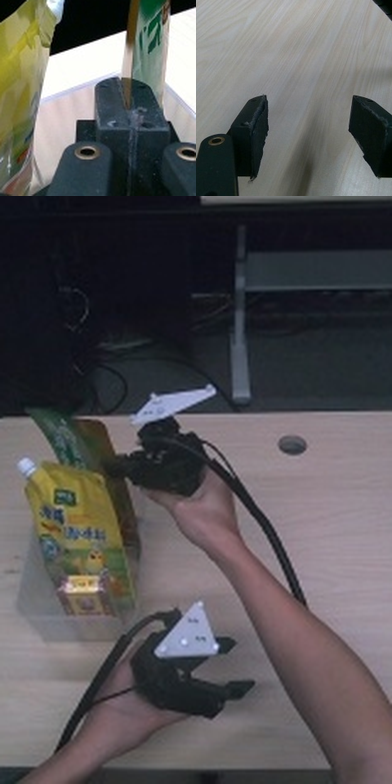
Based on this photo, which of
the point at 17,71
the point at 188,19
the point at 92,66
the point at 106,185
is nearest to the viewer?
the point at 106,185

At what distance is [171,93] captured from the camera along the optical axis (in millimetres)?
238

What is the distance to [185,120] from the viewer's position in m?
0.232

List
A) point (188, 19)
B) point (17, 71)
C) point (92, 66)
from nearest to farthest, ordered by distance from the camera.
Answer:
point (17, 71), point (92, 66), point (188, 19)

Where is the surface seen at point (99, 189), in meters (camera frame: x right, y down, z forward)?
(0.000, 0.018, 0.060)

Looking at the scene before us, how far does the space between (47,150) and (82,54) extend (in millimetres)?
188

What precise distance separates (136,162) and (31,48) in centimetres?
6.7

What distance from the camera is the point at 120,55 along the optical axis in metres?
0.422

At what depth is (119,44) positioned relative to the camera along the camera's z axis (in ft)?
1.436

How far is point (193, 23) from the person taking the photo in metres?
0.462

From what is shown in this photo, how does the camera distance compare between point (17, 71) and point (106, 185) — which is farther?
point (17, 71)

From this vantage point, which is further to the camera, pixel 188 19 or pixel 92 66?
pixel 188 19

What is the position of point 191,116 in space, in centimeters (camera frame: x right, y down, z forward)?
(6.7, 1.3, 22.3)

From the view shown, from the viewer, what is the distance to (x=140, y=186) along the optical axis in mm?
82

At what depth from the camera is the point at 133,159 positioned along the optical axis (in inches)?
3.18

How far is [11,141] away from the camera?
0.418 feet

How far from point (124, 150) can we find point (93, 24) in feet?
3.334

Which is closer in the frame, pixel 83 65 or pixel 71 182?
pixel 71 182

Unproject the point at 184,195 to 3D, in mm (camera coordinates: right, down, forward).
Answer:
(17, 19, 62)

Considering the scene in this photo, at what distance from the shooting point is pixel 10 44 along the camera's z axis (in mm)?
105

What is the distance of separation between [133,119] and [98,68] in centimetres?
32.4

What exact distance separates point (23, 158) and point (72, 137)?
0.140 m

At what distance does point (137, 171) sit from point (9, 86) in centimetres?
5.4
